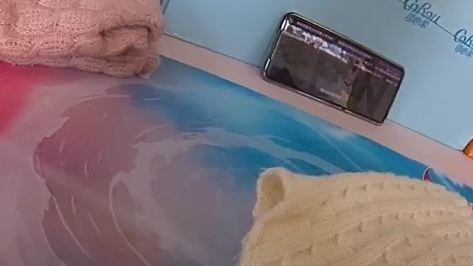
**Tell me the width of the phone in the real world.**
7.4 centimeters.

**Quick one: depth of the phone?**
42.8 centimeters.

